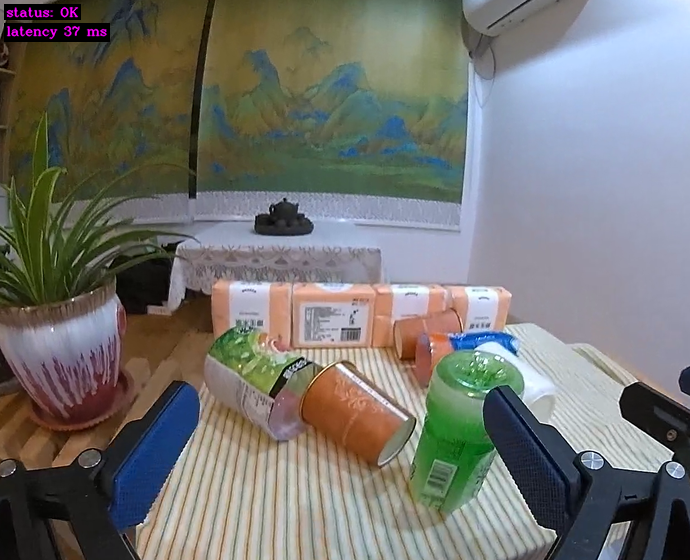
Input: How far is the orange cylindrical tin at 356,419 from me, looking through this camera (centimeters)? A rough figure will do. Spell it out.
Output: Twenty-seven centimetres.
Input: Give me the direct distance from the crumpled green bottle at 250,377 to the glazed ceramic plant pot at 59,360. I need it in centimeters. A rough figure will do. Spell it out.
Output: Nineteen centimetres.
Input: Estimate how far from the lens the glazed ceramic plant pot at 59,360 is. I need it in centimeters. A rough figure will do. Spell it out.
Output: Twenty-three centimetres.
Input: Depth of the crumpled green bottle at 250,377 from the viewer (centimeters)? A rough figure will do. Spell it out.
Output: Twenty-eight centimetres.
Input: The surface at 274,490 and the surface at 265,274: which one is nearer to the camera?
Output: The surface at 274,490.
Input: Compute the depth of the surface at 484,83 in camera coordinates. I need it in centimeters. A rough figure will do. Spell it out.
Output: One hundred sixty-five centimetres.
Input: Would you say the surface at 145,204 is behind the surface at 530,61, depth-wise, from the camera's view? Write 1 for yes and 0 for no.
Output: 1
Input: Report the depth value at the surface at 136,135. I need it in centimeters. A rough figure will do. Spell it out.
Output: One hundred fifty-four centimetres.
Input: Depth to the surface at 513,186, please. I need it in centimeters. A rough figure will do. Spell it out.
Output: One hundred fifty-two centimetres.
